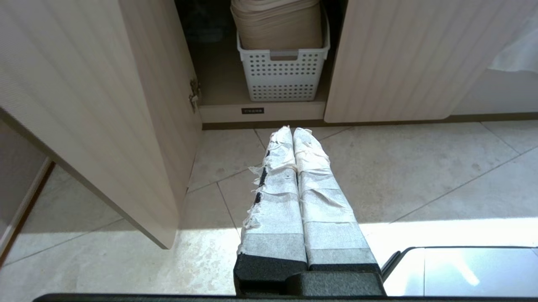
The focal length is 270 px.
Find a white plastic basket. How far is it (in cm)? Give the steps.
Location: (283, 80)
Opposite edges: (244, 72), (326, 56)
Size in pixels = sqrt((326 - 244)^2 + (72 - 56)^2) = 84 px
True size ≈ 24.4 cm
Distance from the camera = focal length * true size / size in pixels = 270 * 24.4 / 84 = 78.4 cm
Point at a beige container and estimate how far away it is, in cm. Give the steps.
Location: (277, 23)
Opposite edges: (236, 24), (320, 24)
Size in pixels = 320 - 236 = 84 px
True size ≈ 23.4 cm
Distance from the camera = focal length * true size / size in pixels = 270 * 23.4 / 84 = 75.2 cm
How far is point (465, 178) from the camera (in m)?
0.821
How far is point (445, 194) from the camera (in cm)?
79.1
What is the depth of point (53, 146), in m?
0.320
